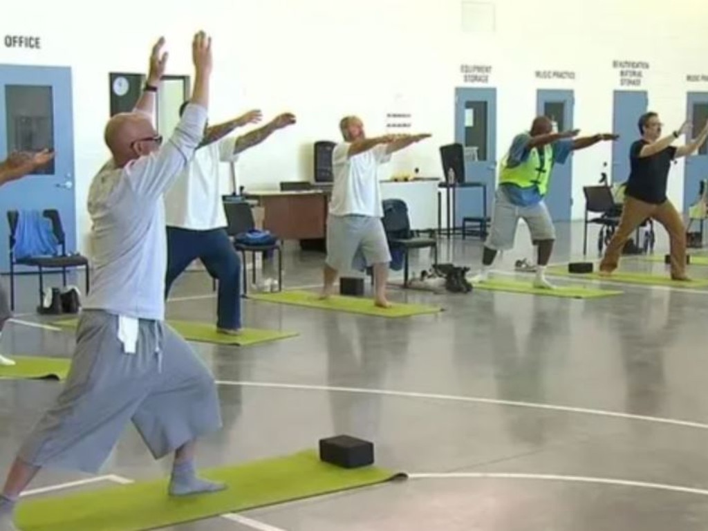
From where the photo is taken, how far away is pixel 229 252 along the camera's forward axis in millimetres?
8453

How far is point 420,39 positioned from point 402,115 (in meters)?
1.17

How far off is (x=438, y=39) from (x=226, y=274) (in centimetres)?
1038

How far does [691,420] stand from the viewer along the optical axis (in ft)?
20.6

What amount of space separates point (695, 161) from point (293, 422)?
17.6 meters

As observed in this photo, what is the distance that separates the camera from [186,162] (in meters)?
4.32

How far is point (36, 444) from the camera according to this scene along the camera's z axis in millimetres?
4305

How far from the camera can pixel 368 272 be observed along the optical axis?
11.3 metres

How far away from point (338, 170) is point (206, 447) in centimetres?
472

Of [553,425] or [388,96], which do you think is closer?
[553,425]

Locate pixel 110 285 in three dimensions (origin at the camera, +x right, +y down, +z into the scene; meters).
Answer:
(-0.86, 0.07, 4.35)

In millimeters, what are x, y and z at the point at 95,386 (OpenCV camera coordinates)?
(-904, 425, 4320)

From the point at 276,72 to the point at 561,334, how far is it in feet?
26.4

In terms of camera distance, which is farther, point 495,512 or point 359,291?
point 359,291

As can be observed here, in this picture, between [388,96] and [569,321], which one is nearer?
[569,321]

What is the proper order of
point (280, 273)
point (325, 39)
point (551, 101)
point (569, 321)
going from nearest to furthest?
point (569, 321), point (280, 273), point (325, 39), point (551, 101)

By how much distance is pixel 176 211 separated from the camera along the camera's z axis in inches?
324

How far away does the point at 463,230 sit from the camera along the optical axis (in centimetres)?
1830

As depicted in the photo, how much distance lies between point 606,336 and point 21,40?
25.4 ft

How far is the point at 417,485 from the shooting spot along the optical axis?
5094 mm

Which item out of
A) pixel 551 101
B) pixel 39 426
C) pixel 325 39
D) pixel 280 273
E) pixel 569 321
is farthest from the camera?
pixel 551 101

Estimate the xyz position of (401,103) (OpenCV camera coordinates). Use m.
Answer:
(0.68, -2.32, 17.64)

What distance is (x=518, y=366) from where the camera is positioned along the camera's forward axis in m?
7.81
